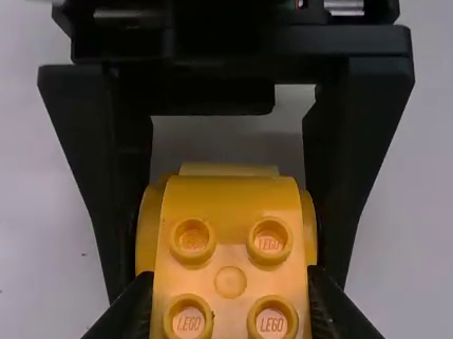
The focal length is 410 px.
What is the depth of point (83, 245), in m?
0.155
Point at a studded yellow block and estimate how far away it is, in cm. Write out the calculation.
Position in the image: (227, 231)
Endpoints: (154, 278), (306, 278)
Span in pixels = 306 − 154 = 152 px
Real span ≈ 3.1 cm
Depth = focal length × real span ÷ span in pixels = 410 × 3.1 ÷ 152 = 8.4 cm
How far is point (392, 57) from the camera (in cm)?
10.8
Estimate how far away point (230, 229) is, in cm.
8.9
